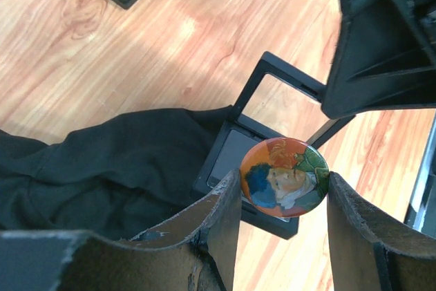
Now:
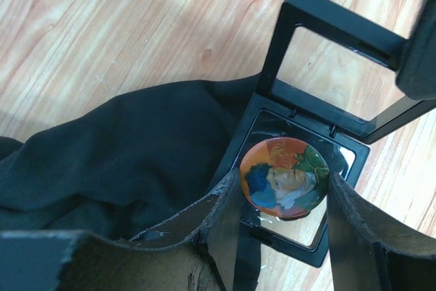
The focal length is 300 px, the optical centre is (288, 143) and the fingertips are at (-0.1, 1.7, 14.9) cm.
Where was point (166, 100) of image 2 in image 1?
[160, 119]
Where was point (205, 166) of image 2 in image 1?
[192, 167]
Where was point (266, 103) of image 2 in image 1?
[234, 127]
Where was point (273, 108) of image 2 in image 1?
[240, 131]
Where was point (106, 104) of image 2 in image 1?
[116, 118]
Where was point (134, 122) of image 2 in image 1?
[138, 131]
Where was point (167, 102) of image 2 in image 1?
[161, 120]
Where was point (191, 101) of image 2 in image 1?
[178, 121]
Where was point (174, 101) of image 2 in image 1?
[166, 120]
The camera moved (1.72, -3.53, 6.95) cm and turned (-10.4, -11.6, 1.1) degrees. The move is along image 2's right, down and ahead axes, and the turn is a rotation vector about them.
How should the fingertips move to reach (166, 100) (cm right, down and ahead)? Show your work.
Same point in image 1: (160, 119)
Lens distortion: small
Without the rotation = (160, 119) rotated by (10.4, 11.6, -1.1) degrees = (223, 68)
Disparity in x = 223 - 166 = 57 px
Pixels from centre = 223 - 288 = -65 px
Depth = (focal length * move right - pixels from centre * move ahead) / disparity = (300 * 1.72 - (-65) * 6.95) / 57 = (516 - (-451.75)) / 57 = 967.75 / 57 = 17.0 cm
Right of the camera = (x - centre x) * depth / focal length = (166 - 288) * 17.0 / 300 = -6.9 cm
Down from the camera = (y - centre y) * depth / focal length = (100 - 143) * 17.0 / 300 = -2.4 cm
Offset = (right, down, depth) - fingertips = (-6.9, -2.4, 17.0) - (-0.1, 1.7, 14.9) = (-6.8, -4.1, 2.1) cm
Between the fingers? no
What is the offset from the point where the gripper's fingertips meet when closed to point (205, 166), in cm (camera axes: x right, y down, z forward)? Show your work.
Same point in image 1: (192, 167)
Lens distortion: small
Without the rotation = (192, 167) rotated by (10.4, 11.6, -1.1) degrees = (256, 114)
Disparity in y = 114 - 166 = -52 px
Pixels from centre = 114 - 143 = -29 px
Depth = (focal length * move down - pixels from centre * move ahead) / disparity = (300 * (-3.53) - (-29) * 6.95) / (-52) = (-1059 - (-201.55)) / (-52) = -857.45 / (-52) = 16.5 cm
Right of the camera = (x - centre x) * depth / focal length = (205 - 288) * 16.5 / 300 = -4.6 cm
Down from the camera = (y - centre y) * depth / focal length = (166 - 143) * 16.5 / 300 = 1.3 cm
Offset = (right, down, depth) - fingertips = (-4.6, 1.3, 16.5) - (-0.1, 1.7, 14.9) = (-4.5, -0.4, 1.6) cm
Between the fingers? maybe
